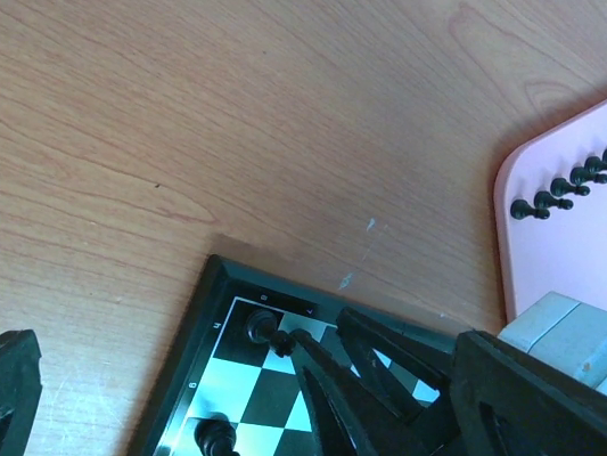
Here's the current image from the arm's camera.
For alignment with the black pawn near column 522, row 210, the direction of travel is right.
The fingertips would come level with the black pawn near column 522, row 210 after a forward move of 0.226 metres.
The sideways correction needed to align the end effector with the pink tray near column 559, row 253 is 0.268 metres to the right.
